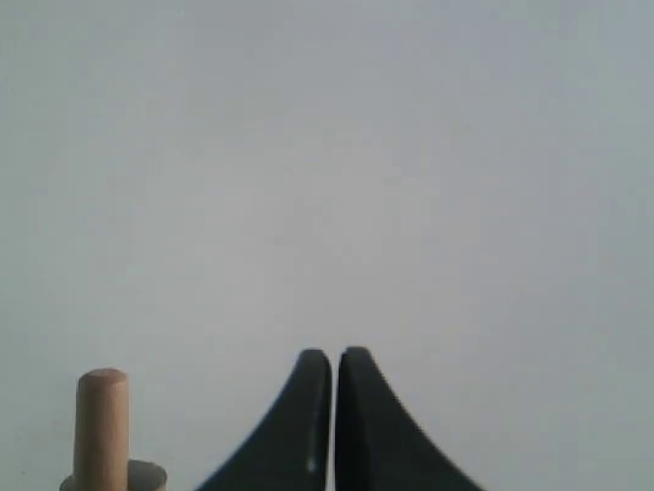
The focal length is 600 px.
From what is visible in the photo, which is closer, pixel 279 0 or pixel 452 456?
pixel 279 0

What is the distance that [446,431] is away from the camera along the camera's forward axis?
671mm

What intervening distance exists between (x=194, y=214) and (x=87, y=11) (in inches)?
8.76

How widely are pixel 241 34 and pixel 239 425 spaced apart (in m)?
0.41

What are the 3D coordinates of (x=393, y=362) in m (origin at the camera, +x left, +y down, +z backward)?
(-0.072, 0.127, -0.659)

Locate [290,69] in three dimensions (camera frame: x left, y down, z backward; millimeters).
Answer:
(38, -182, -621)

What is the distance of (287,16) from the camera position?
61.6 centimetres

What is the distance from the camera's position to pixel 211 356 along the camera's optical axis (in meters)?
0.64

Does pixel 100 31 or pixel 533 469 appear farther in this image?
pixel 533 469

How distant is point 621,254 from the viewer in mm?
666

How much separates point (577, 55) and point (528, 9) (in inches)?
2.87

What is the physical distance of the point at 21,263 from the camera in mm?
618

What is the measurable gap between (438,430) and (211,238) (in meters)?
0.32

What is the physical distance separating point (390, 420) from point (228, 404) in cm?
59.1

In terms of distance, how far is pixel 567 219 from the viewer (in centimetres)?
65.8

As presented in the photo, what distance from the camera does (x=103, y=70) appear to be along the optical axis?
60.6cm

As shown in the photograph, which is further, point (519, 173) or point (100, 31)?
point (519, 173)

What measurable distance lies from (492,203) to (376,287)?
0.16m

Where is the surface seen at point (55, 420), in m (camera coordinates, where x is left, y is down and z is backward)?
(0.277, 0.179, -0.636)

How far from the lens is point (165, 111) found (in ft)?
2.02

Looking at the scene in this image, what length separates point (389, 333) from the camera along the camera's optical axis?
655mm
